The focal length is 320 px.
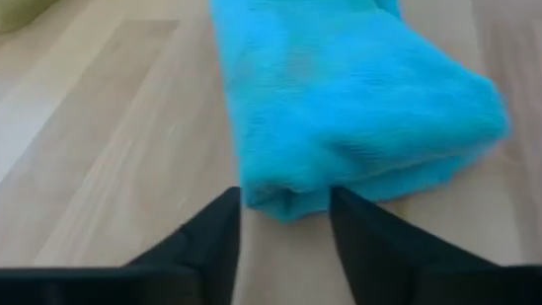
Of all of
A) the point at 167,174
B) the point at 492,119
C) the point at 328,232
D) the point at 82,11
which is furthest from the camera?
the point at 82,11

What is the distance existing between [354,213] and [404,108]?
4.2cm

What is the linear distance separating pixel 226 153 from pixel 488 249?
0.370 ft

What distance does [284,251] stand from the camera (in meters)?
0.126

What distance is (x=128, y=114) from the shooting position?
0.591 feet

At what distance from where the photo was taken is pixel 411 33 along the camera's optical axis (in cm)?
13.4

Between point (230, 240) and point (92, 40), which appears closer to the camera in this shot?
point (230, 240)

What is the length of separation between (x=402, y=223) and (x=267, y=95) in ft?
0.211

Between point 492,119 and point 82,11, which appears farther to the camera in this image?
point 82,11

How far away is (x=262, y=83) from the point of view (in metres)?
0.122

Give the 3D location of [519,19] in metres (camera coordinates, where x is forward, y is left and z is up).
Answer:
(0.187, -0.143, 0.077)

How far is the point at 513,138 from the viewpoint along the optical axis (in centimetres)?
14.3

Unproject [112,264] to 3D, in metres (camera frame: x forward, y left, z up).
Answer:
(0.131, 0.066, -0.047)

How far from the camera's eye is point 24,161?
0.554 feet

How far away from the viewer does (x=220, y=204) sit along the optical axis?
0.089 meters

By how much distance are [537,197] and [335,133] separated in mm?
90

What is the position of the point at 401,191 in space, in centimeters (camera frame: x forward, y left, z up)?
(12.9, -5.1, -1.6)

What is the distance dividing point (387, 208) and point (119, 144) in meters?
0.136

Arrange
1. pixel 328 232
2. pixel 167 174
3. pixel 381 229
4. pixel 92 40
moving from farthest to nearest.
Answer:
pixel 92 40, pixel 167 174, pixel 328 232, pixel 381 229

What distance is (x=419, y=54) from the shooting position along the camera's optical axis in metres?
0.121

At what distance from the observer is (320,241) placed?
12.7 cm

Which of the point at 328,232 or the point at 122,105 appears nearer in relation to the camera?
the point at 328,232

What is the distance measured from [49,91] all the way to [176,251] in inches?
7.70
